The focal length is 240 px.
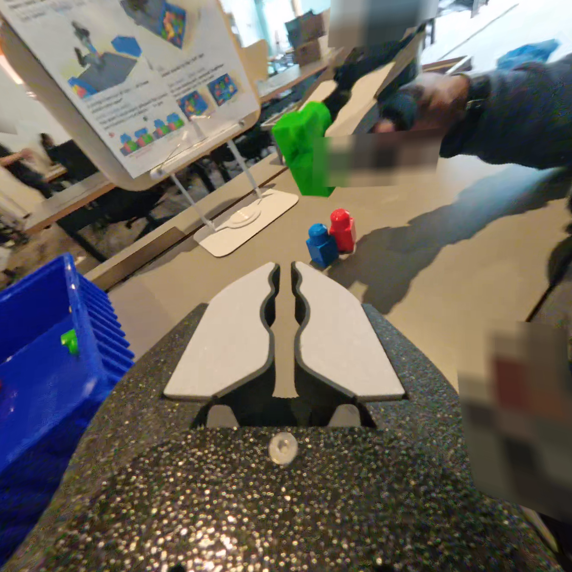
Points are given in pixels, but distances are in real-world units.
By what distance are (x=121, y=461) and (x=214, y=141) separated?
21.03 inches

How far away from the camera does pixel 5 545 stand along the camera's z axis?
0.207m

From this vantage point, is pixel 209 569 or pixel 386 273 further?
pixel 386 273

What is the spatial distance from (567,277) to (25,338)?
82.0 cm

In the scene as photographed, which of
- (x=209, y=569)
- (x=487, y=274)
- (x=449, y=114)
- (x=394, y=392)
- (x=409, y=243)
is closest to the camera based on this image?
(x=209, y=569)

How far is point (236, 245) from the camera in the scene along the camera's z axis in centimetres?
47.4

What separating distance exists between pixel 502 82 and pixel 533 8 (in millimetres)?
1370

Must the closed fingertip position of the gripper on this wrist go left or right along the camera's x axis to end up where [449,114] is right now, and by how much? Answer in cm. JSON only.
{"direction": "right", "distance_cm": 15.7}

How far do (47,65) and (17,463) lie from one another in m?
0.473

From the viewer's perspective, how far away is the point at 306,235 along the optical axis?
0.429 meters

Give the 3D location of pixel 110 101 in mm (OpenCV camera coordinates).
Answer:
(-274, -289, 376)

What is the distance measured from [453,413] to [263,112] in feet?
7.549

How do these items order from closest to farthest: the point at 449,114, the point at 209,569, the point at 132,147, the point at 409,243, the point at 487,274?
the point at 209,569 → the point at 449,114 → the point at 487,274 → the point at 409,243 → the point at 132,147

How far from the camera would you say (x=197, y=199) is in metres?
3.006

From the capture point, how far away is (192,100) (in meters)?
0.437

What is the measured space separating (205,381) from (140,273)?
55.6cm

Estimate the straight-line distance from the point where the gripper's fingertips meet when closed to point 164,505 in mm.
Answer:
122

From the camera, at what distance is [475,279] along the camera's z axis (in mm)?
267

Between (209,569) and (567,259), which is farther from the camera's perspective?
(567,259)

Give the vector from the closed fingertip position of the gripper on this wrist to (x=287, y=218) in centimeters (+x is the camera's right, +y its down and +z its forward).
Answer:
(0.5, -12.9, 33.4)

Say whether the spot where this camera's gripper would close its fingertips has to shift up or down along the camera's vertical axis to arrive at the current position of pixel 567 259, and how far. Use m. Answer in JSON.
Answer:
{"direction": "up", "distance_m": 0.020}

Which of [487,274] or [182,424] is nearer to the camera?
[182,424]

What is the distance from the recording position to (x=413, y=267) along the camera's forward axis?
1.006 ft

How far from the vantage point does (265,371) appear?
2.98 inches

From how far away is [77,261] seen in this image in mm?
2894

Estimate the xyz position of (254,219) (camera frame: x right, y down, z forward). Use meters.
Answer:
(-0.067, -0.143, 0.516)

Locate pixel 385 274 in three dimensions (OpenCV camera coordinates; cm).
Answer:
(13.0, -1.5, 31.3)
